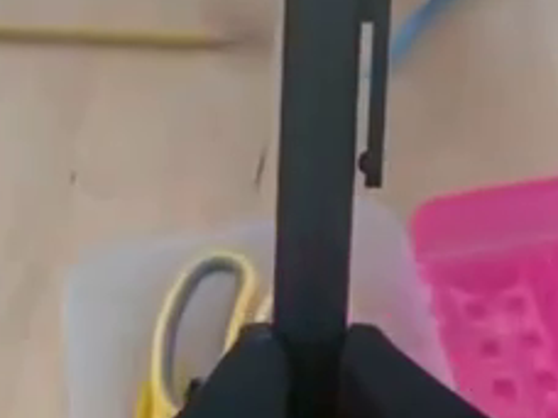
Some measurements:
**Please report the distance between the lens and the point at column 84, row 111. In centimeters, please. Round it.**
39 centimeters.

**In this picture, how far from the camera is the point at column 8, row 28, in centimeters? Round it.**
43 centimeters.

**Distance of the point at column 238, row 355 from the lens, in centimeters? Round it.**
9 centimeters.

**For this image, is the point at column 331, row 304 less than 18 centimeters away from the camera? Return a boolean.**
True

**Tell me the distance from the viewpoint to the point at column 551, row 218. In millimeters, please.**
335 millimeters.

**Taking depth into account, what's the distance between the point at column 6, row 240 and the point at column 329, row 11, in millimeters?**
278 millimeters.

